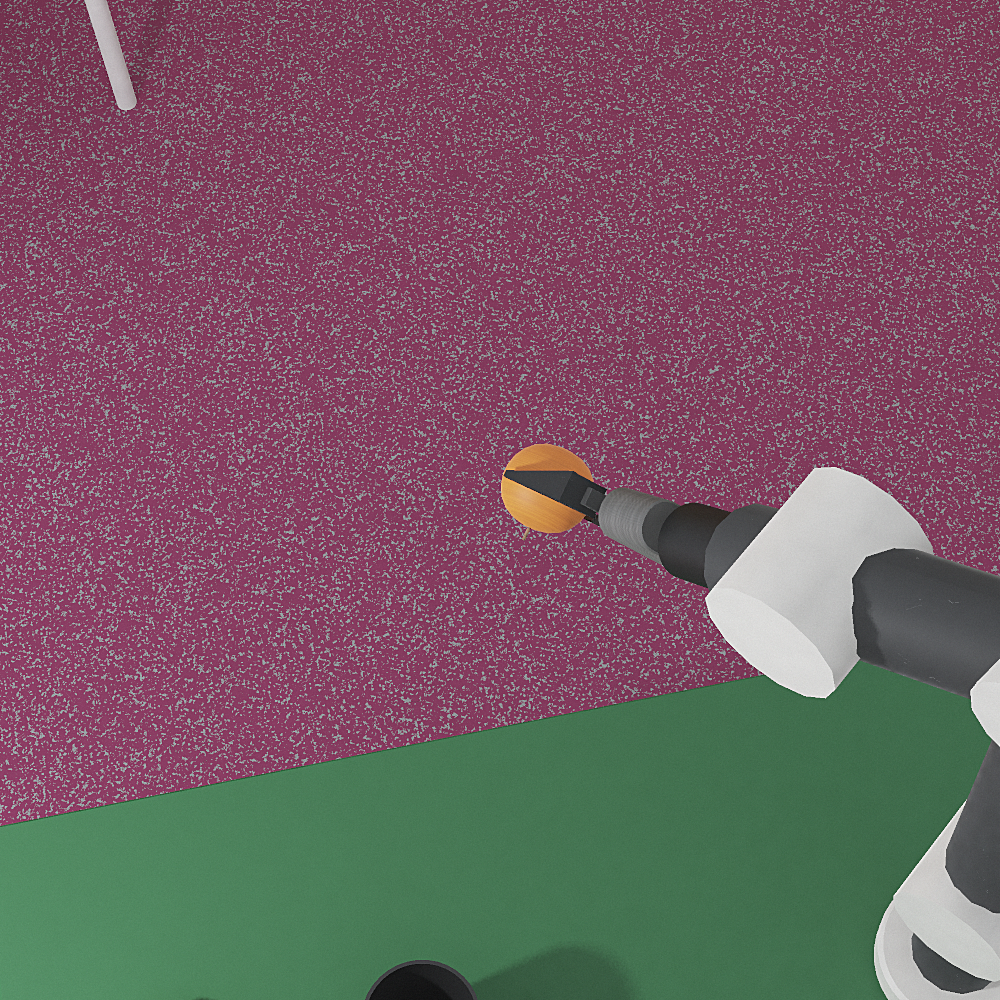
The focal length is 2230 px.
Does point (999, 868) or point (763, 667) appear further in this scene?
point (999, 868)

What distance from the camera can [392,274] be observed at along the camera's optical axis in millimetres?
3032

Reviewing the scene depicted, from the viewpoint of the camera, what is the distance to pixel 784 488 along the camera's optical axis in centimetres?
285.3

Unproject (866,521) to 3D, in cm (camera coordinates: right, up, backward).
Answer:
(21.2, -1.2, -129.3)

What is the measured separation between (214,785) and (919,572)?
2.551 ft

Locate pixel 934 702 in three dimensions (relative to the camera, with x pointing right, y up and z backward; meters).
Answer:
(0.362, -0.169, -1.863)

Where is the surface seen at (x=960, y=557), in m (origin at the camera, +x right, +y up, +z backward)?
(0.577, -0.072, -2.797)

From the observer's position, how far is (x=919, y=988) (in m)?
1.716

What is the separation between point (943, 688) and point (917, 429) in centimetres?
163.8

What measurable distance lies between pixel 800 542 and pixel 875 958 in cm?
58.1

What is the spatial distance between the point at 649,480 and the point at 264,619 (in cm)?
52.2

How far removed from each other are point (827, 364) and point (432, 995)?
55.49 inches

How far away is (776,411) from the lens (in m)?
2.906

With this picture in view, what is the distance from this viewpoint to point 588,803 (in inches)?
72.24

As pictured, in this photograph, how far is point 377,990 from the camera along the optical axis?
5.552 ft

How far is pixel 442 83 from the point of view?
3.180m

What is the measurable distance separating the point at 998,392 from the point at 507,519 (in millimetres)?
662

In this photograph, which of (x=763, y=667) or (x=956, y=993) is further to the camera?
(x=956, y=993)

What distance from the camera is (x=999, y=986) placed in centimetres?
171.4

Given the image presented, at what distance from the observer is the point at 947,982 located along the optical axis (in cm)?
169.5

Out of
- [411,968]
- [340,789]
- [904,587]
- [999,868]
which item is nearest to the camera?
[904,587]

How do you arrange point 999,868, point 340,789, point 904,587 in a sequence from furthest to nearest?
point 340,789
point 999,868
point 904,587
